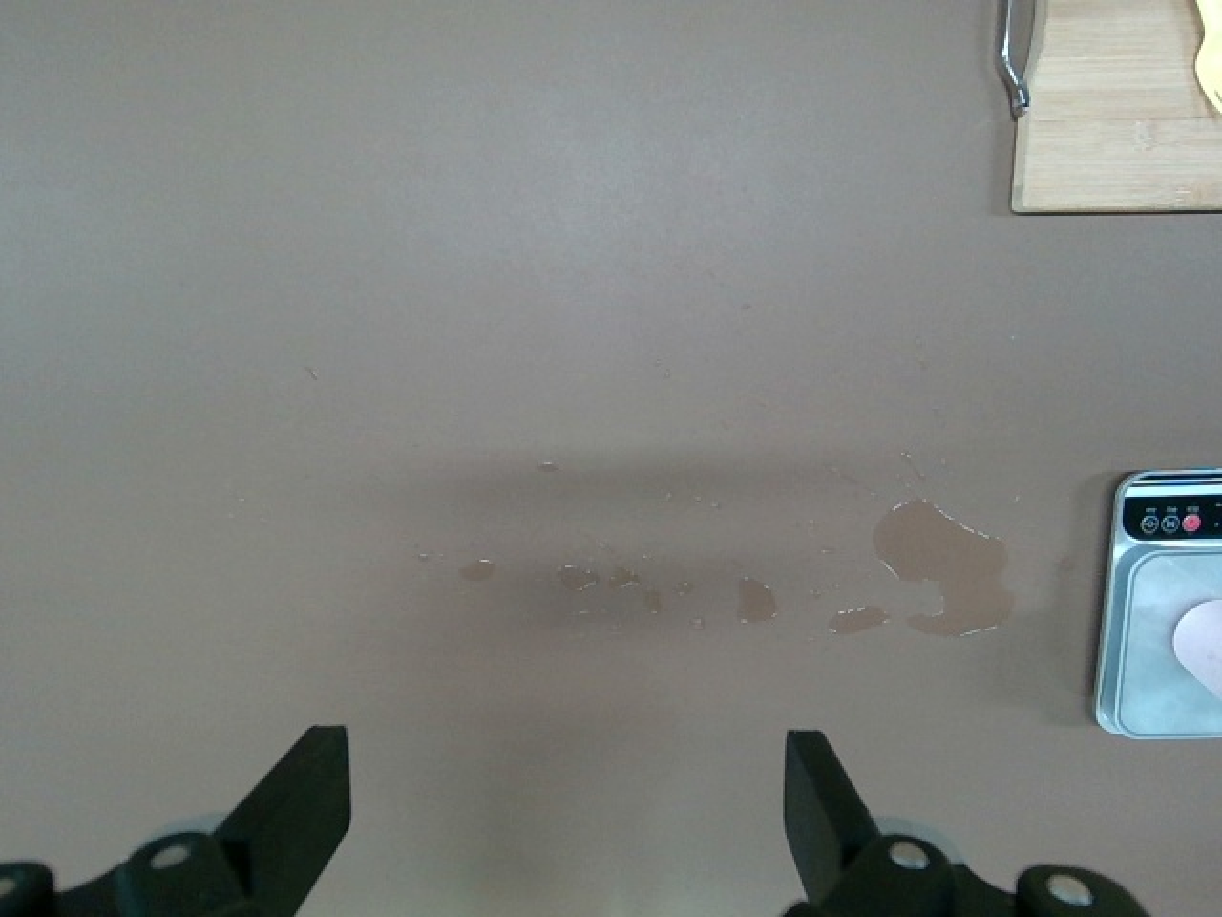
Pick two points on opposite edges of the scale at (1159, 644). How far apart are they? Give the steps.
Real span ≈ 19.6 cm
Edge pixels: (1158, 472), (1158, 738)
Span in pixels = 738 - 472 = 266 px
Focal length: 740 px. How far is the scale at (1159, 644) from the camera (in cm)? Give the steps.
Distance from the camera = focal length · real span / span in pixels = 740 · 19.6 / 266 = 54.5 cm
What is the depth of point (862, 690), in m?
0.569
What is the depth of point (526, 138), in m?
0.490
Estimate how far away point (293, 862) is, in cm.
12.5
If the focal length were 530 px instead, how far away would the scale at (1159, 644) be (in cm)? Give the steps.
Distance from the camera = focal length · real span / span in pixels = 530 · 19.6 / 266 = 39.1 cm
